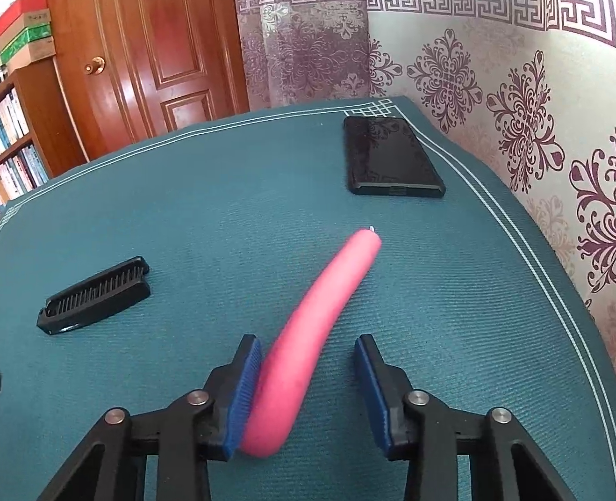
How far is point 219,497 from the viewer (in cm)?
8.2

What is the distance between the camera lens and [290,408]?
9.5 cm

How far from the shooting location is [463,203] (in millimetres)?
200

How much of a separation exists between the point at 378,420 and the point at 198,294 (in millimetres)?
126

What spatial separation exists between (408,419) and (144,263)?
17.3 cm

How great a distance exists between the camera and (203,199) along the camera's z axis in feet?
0.750

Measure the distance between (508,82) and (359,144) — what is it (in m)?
0.173

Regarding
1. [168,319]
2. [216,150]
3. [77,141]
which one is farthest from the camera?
[77,141]

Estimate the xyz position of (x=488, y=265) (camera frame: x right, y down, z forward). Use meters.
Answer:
(0.116, 0.008, 0.158)

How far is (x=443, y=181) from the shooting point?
221 millimetres

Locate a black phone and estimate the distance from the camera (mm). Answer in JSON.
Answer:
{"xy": [390, 156], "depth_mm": 239}

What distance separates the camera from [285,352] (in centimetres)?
10.6

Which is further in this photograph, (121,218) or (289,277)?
(121,218)

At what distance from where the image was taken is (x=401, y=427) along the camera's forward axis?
0.063m

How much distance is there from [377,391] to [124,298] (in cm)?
15.4

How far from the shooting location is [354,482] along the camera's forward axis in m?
0.086

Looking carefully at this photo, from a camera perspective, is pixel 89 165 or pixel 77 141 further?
pixel 77 141

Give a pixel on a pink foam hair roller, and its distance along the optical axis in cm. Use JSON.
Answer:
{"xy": [310, 327], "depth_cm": 11.2}

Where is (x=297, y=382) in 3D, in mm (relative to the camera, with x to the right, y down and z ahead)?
(-4, 50, 100)
